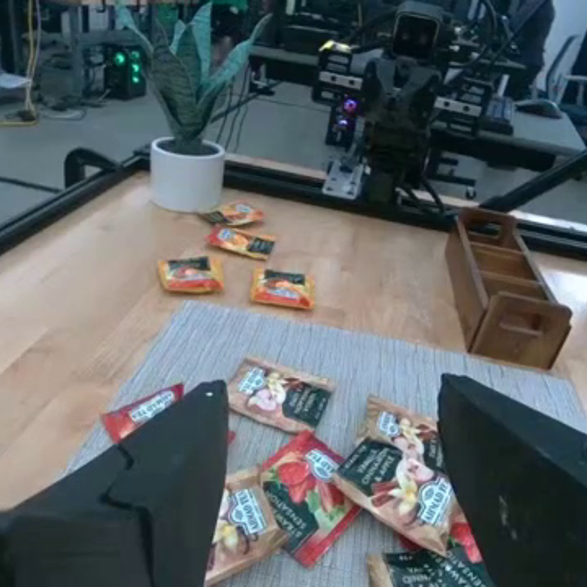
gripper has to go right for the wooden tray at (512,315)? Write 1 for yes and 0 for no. 1
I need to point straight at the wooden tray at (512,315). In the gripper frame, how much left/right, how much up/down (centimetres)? 19.0 cm right and 11.4 cm down
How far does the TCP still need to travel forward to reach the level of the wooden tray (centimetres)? 32.9 cm
